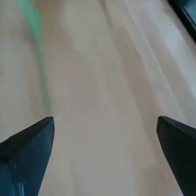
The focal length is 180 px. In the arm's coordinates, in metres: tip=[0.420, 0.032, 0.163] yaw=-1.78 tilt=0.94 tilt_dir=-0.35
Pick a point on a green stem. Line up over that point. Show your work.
Green stem: pixel (39, 52)
Where the gripper would land: (72, 172)
Error right in the image ≈ -0.075 m
Error up in the image ≈ 0.208 m
Image right, in the arm's axes = (cos(yaw), sin(yaw)) = (cos(-1.78), sin(-1.78)) = (-0.208, -0.978)
Image up, in the arm's axes = (-sin(yaw), cos(yaw)) = (0.978, -0.208)
Move = error right · image right + error up · image up = -0.075 · (-0.208, -0.978) + 0.208 · (0.978, -0.208) = (0.219, 0.030) m
New position = tip + move = (0.420, 0.032) + (0.219, 0.030) = (0.639, 0.062) m
Length of the move = √(0.219² + 0.030²) = 0.221 m
Lined up to begin with (within 0.02 m)? 0.221 ≥ 0.02, so no
